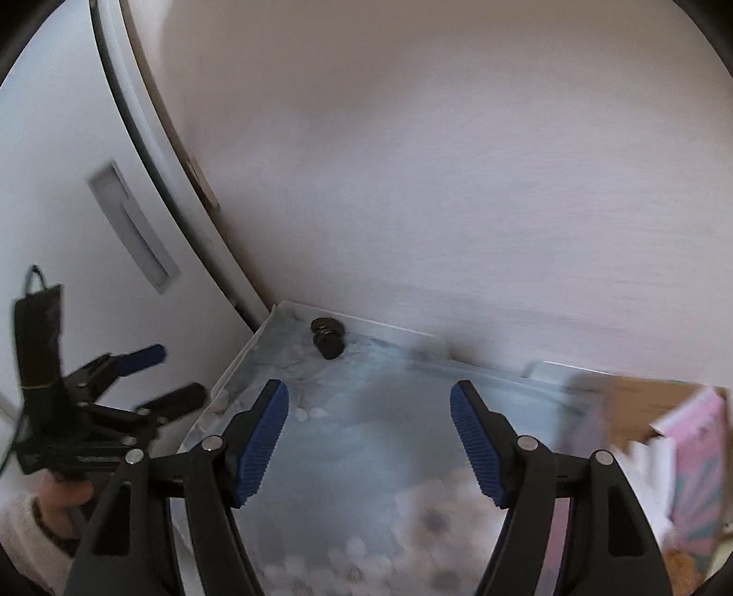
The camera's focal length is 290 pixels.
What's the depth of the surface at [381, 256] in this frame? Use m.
~0.31 metres
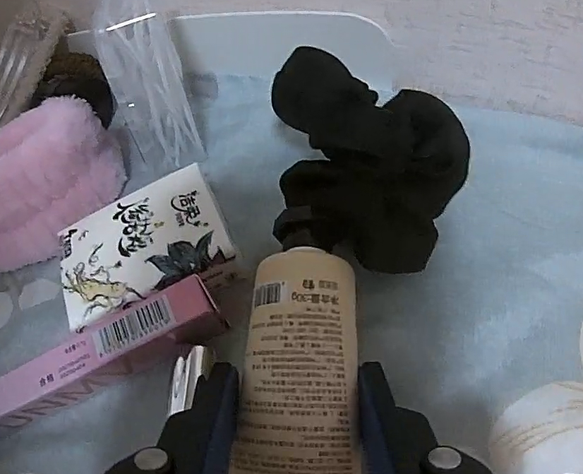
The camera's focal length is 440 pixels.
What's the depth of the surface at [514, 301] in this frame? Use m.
~0.13 metres
